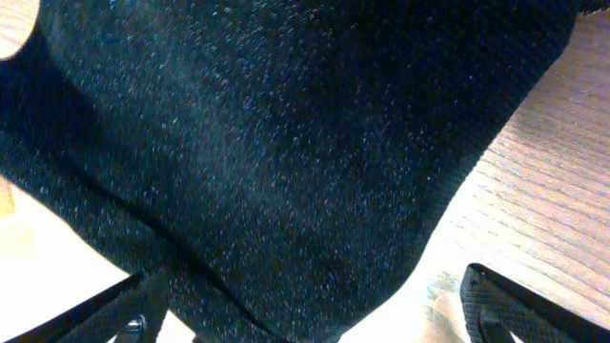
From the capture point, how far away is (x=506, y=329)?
0.220 feet

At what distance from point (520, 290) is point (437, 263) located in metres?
0.119

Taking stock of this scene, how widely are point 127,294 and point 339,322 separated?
0.136 meters

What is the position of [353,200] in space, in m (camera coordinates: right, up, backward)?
(0.024, -0.015, -0.166)

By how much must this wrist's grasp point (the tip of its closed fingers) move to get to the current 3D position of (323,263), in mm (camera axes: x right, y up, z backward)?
(10, -19, -84)

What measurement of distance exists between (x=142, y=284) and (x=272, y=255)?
0.354 ft

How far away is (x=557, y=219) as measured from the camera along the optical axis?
149 millimetres

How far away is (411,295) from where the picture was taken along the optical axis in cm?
19.8

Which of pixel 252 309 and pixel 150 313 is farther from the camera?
pixel 252 309

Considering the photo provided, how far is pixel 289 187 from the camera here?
6.80 inches

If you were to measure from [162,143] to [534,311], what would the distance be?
7.84 inches

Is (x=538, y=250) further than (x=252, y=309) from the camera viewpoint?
No

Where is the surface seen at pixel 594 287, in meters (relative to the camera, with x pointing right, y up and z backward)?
(0.141, -0.057, -0.151)

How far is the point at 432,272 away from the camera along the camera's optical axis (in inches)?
7.35

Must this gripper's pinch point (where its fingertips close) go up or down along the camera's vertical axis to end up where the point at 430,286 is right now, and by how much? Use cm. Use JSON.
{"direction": "down", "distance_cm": 3.7}

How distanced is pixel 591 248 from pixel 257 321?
18.5 centimetres

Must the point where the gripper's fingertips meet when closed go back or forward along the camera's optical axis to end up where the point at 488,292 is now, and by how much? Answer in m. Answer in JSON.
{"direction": "back", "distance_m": 0.019}

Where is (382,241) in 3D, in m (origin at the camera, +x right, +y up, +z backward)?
(0.041, -0.038, -0.168)

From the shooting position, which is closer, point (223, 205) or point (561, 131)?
point (561, 131)

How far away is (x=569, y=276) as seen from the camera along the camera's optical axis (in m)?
0.155

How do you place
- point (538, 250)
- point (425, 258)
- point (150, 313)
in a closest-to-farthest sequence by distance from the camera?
point (150, 313) < point (538, 250) < point (425, 258)

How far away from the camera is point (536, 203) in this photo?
15.1 cm

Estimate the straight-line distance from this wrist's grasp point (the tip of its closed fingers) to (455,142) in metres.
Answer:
0.097

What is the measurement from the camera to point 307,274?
0.184 m

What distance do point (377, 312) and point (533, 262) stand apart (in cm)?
10.1

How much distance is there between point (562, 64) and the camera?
13.1 cm

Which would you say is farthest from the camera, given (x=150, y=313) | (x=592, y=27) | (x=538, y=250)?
(x=538, y=250)
